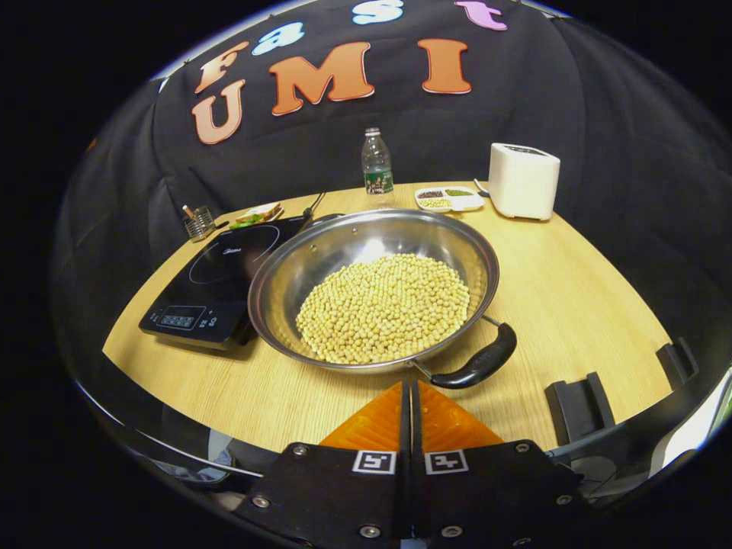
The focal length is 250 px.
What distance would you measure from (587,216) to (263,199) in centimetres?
119.6

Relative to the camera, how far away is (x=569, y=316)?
0.665ft

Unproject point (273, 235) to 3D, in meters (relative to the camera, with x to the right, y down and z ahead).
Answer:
(-0.174, -0.082, 0.426)

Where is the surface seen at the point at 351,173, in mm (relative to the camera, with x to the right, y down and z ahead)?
(-62, -389, 769)

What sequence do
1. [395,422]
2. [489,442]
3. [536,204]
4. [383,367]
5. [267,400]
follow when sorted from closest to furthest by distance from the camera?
[489,442] → [395,422] → [383,367] → [267,400] → [536,204]

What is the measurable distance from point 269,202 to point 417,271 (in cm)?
78.3

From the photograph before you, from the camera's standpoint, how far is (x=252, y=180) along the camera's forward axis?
31.34 inches

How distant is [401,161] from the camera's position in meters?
0.74

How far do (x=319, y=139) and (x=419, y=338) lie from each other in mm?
783

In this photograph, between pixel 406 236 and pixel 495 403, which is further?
pixel 406 236

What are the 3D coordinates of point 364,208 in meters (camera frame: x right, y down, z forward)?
(-0.009, -0.186, 0.591)

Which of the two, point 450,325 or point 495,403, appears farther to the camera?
point 450,325

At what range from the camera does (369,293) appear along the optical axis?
27.6cm

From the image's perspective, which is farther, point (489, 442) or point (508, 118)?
point (508, 118)

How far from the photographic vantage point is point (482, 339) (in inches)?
8.25

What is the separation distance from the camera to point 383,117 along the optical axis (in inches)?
25.20

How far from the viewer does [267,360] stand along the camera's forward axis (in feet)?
0.77

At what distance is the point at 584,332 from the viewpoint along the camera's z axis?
17.7 centimetres

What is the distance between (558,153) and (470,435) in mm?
929

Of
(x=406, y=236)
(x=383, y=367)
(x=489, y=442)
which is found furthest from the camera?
(x=406, y=236)

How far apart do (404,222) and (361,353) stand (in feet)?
0.65

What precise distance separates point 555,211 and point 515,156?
523 millimetres

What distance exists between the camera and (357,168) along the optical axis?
0.76 meters
